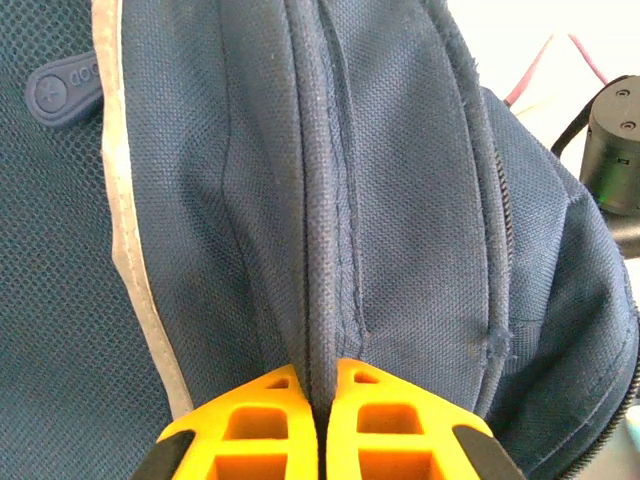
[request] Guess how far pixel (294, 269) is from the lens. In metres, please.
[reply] 0.079 m
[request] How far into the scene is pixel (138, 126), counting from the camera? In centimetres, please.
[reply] 9.1 cm
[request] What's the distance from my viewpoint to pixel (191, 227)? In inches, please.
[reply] 3.8 in
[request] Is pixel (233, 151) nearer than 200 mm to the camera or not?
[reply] yes
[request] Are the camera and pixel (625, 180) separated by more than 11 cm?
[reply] yes
